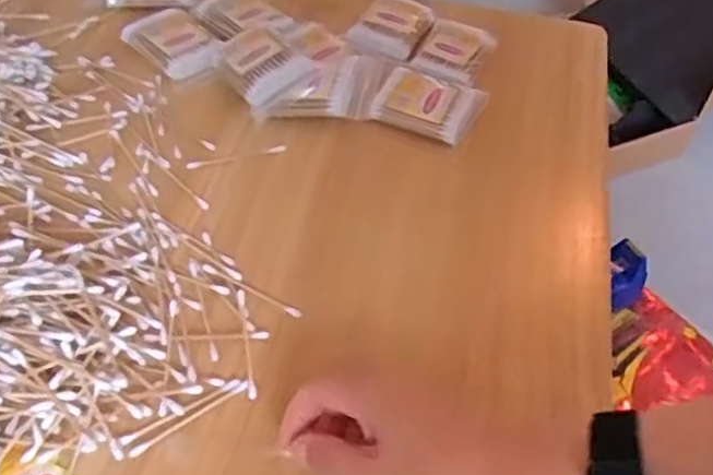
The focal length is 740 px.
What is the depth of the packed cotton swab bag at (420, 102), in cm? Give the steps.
Endpoints: (378, 90), (473, 122)
Physical span ≈ 7.8 cm
Span in the image = √((473 - 378)² + (122 - 90)²) = 100 px
Distance = focal length × physical span / span in the image = 740 × 7.8 / 100 = 57.7 cm
